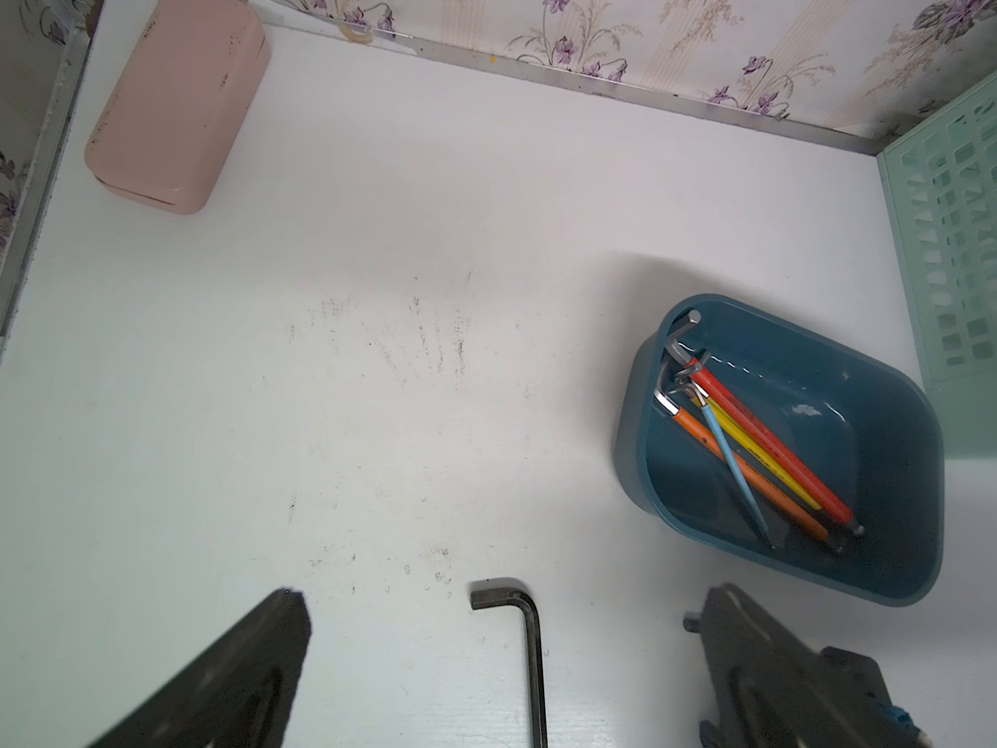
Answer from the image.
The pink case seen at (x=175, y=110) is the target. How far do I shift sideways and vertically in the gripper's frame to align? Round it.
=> Left: 24 centimeters; up: 11 centimeters
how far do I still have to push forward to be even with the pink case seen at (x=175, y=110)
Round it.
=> 28 centimeters
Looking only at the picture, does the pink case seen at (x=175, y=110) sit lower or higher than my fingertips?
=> Higher
